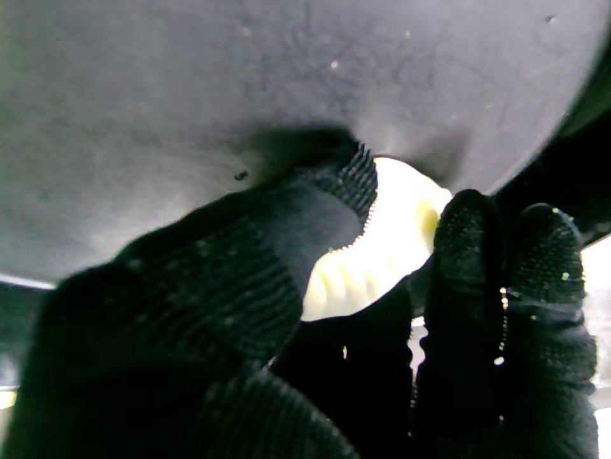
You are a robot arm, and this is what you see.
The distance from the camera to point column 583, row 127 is 10 centimeters.
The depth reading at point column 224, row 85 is 7 centimeters.
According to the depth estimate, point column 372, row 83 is 8 centimeters from the camera.
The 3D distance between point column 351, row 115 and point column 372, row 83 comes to 1 centimeter.
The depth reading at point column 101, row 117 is 7 centimeters.
